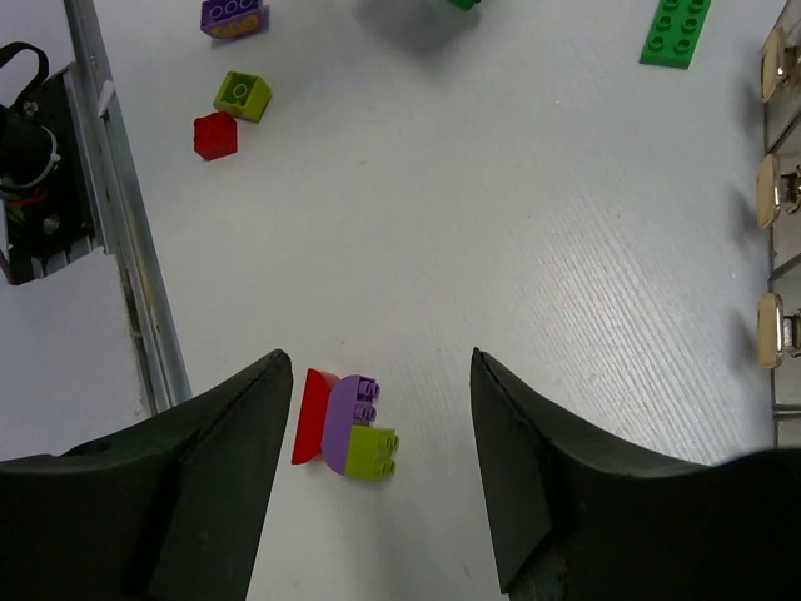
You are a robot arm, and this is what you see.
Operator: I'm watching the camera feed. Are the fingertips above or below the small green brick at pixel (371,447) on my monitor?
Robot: Above.
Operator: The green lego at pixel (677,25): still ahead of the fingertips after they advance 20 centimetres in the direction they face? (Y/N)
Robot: Y.
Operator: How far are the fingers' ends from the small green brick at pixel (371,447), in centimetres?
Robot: 17.3
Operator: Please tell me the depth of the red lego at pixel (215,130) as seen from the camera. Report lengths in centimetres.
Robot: 42.4
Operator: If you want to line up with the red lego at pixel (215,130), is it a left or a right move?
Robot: left
